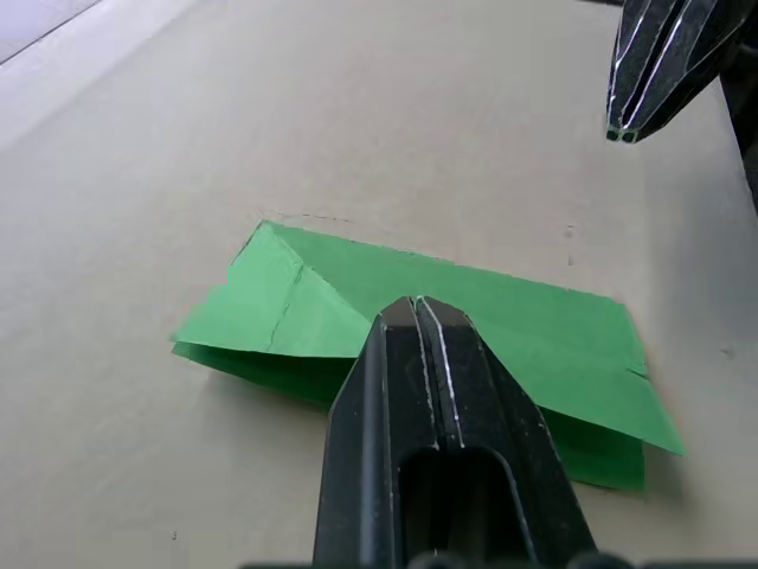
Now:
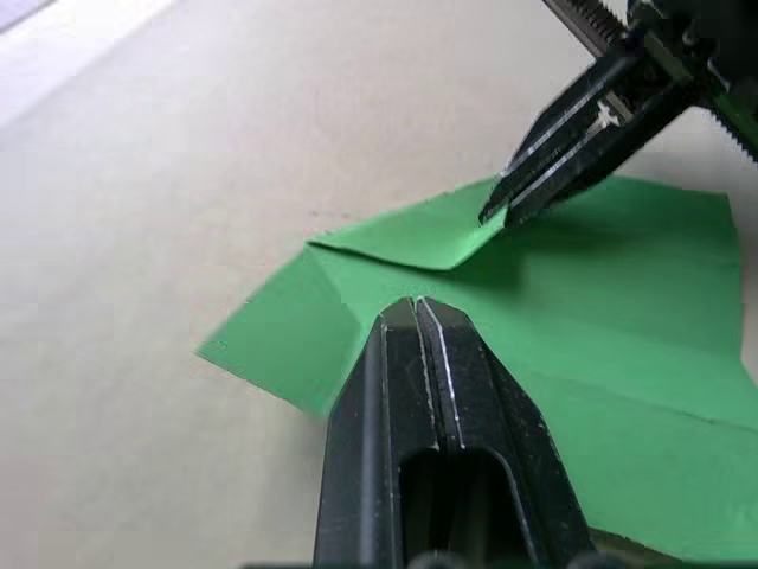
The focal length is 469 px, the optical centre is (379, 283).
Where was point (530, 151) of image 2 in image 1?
moved
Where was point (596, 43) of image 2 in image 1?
moved
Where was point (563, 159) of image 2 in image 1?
moved
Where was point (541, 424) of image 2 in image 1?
on the gripper
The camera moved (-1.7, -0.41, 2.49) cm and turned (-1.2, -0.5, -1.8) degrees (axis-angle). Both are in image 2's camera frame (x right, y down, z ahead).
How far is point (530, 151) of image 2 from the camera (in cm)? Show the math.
Same point in image 1: it moved, so can't triangulate
Depth ≈ 15.4 cm
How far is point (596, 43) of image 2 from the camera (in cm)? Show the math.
Same point in image 1: it moved, so can't triangulate
Depth ≈ 16.3 cm
